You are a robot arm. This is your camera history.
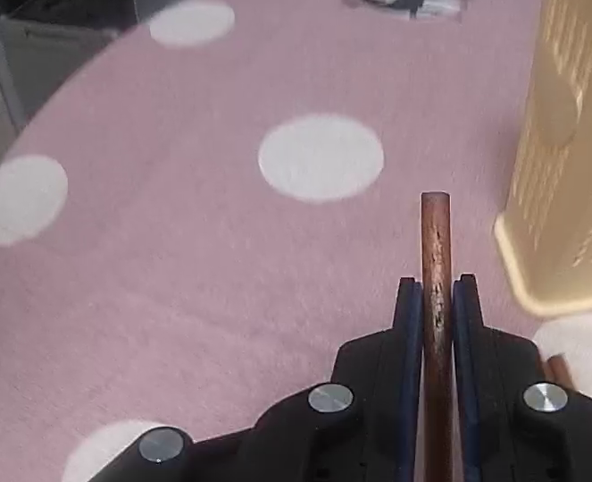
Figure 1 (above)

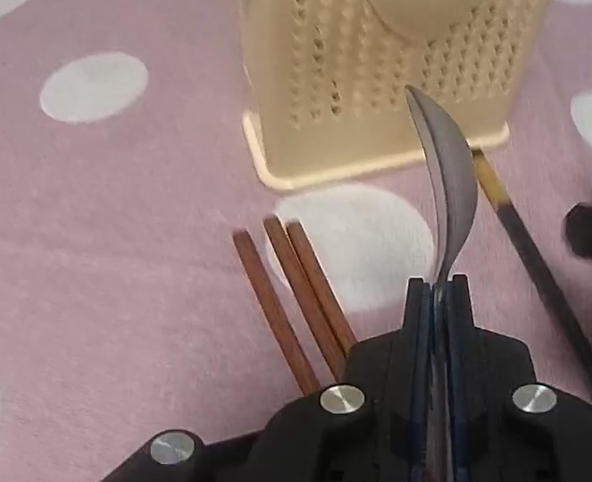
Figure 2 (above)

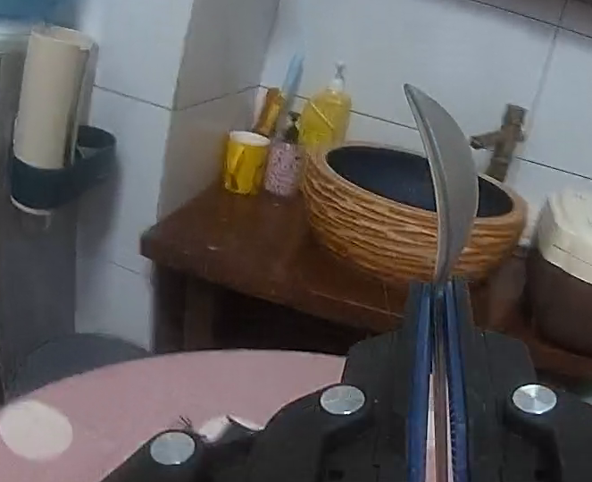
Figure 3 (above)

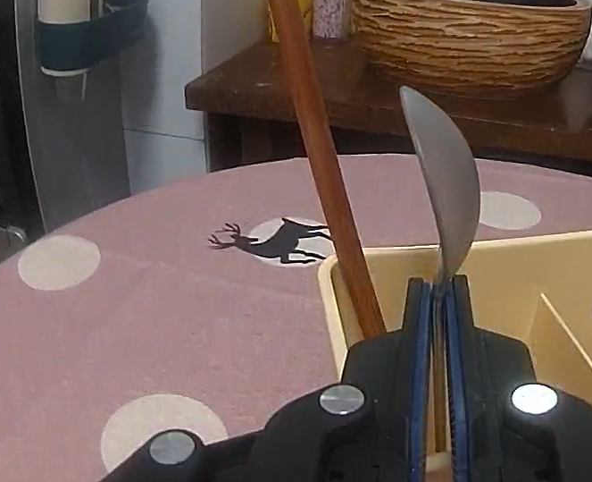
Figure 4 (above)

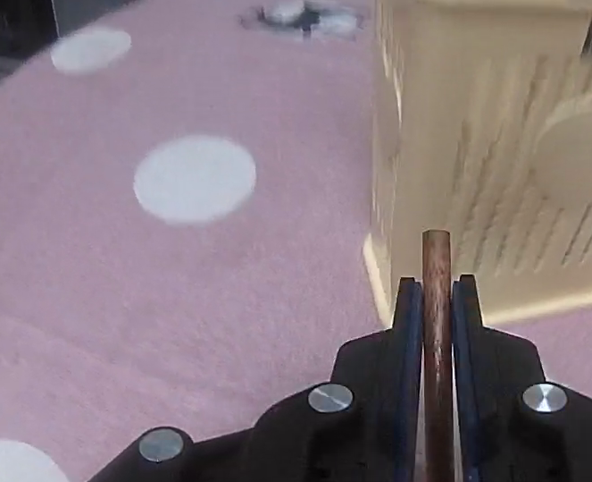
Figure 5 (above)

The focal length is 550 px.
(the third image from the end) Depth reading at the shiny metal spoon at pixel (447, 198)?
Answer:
11.6 cm
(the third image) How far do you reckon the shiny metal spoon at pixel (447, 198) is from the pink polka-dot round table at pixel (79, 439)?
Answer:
44.6 cm
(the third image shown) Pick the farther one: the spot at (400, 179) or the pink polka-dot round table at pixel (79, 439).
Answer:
The spot at (400, 179)
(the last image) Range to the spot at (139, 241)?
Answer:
27.1 cm
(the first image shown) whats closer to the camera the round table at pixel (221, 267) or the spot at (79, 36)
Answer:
The round table at pixel (221, 267)
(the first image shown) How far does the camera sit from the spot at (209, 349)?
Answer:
23.4 cm
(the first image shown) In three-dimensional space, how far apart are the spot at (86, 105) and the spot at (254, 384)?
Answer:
23.4 cm
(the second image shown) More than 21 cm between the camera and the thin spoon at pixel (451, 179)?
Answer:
No
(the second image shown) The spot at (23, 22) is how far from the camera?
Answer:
35.8 cm
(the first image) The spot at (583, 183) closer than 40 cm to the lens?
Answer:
Yes
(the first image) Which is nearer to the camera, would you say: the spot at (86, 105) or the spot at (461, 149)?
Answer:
The spot at (461, 149)
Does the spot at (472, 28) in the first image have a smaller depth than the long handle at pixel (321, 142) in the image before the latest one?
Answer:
No
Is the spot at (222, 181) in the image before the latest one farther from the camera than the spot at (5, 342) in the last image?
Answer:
Yes
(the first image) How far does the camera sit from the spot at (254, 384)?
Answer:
22.2 cm
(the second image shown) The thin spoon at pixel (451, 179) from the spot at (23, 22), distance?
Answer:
37.3 cm
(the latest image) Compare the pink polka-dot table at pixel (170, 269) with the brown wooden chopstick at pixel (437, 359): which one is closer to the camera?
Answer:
The brown wooden chopstick
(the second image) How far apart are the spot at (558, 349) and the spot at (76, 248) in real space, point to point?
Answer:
20.4 cm
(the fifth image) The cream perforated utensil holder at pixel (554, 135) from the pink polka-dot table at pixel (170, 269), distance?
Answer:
18.2 cm
